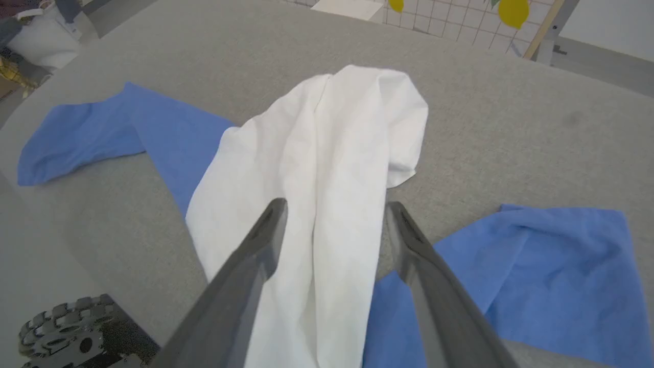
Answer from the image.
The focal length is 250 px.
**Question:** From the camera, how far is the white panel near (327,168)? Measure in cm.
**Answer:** 19.4 cm.

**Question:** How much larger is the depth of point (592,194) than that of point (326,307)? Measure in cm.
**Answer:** 4.3 cm.

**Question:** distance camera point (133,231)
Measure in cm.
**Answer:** 26.2 cm.

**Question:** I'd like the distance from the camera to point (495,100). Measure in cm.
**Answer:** 27.9 cm.

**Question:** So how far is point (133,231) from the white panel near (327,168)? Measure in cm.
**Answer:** 22.4 cm.

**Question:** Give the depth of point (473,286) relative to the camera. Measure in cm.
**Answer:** 18.2 cm.

